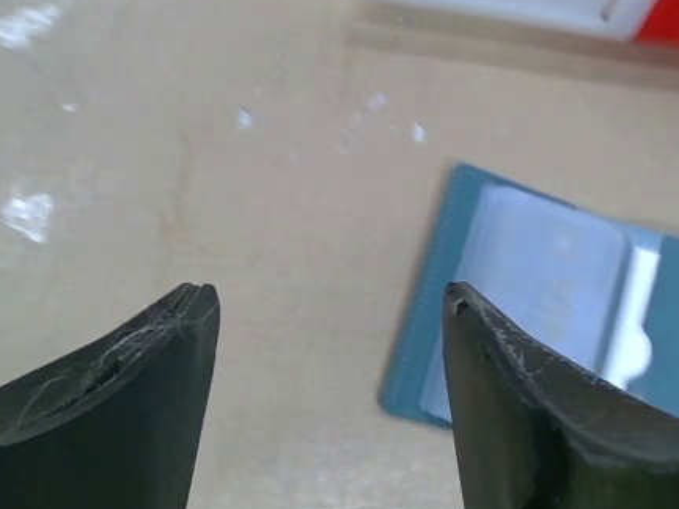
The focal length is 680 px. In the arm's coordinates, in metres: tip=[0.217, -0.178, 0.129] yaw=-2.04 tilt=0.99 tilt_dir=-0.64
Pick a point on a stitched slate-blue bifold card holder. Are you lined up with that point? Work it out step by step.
Stitched slate-blue bifold card holder: at (659, 308)
Spot straight below the gripper: (266, 290)
Error right in the picture: about 0.161 m
Error up in the picture: about -0.008 m
Picture right, in the arm's axes = (cos(yaw), sin(yaw)) = (cos(-2.04), sin(-2.04)) = (-0.452, -0.892)
Picture up, in the arm's axes = (-sin(yaw), cos(yaw)) = (0.892, -0.452)
Move = error right * picture right + error up * picture up = 0.161 * (-0.452, -0.892) + (-0.008) * (0.892, -0.452) = (-0.080, -0.140) m
Target = tip + move = (0.217, -0.178) + (-0.080, -0.140) = (0.137, -0.318) m
Distance to move = sqrt((-0.080)^2 + (-0.140)^2) = 0.161 m
Lined up (within 0.02 m)? 0.161 >= 0.02, so no
